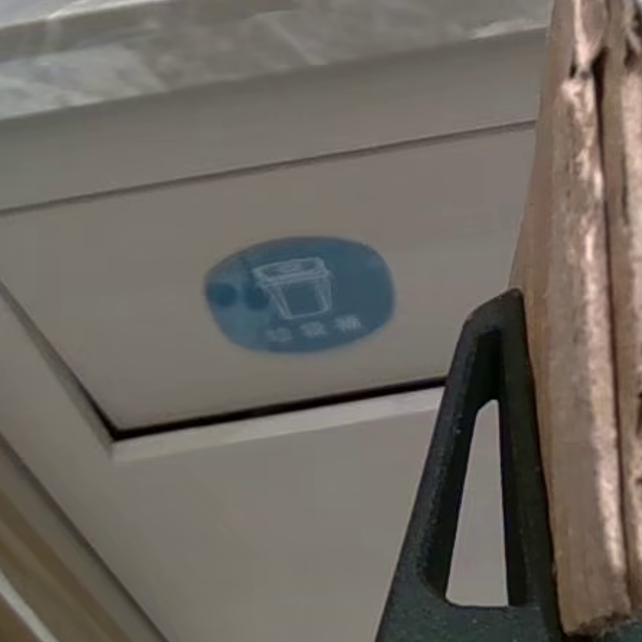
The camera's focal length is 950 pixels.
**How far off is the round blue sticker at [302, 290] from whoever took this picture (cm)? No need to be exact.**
51cm.

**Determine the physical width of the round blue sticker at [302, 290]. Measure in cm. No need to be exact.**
10cm.

